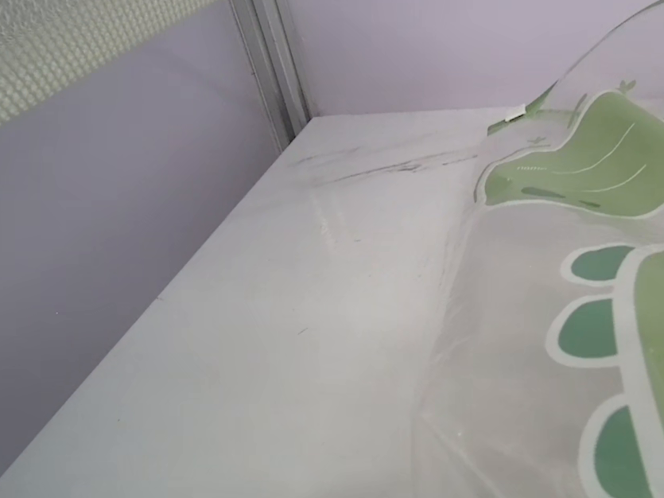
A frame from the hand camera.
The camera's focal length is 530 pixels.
Weighing the point at (21, 22) against the point at (6, 455) for camera distance, the nearer is the point at (21, 22).
The depth of the point at (312, 393) is 0.25 m.
Measured from the camera, the point at (99, 409) is 0.29 m away.
Out of the point at (101, 344) and the point at (133, 426), closest to the camera is the point at (133, 426).
